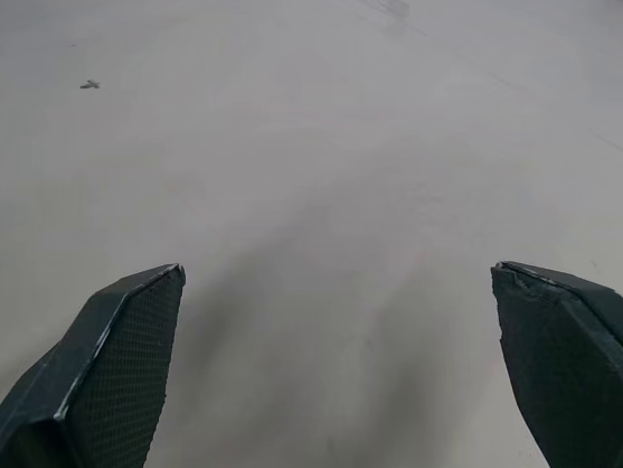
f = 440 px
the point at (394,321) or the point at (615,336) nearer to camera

The point at (615,336).

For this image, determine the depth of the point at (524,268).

87 mm.

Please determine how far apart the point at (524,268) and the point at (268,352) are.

81 mm.

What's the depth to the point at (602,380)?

64 mm.

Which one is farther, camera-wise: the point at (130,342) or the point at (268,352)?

The point at (268,352).

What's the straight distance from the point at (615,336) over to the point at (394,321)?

92 mm.

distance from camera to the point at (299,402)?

132 mm.

